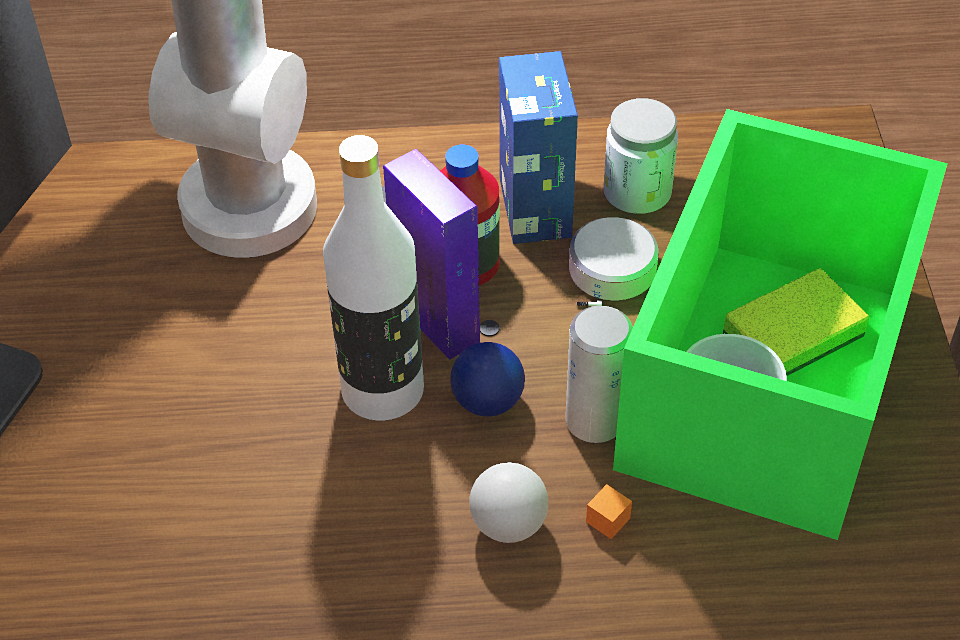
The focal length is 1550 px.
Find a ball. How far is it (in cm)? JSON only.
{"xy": [508, 502], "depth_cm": 126.9}
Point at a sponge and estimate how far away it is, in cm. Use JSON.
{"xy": [801, 320], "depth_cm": 142.9}
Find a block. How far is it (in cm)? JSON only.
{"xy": [608, 511], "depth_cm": 130.3}
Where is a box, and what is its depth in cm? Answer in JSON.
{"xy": [439, 249], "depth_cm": 133.7}
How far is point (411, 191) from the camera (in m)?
1.33
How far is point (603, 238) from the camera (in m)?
1.49
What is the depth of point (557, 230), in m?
1.53
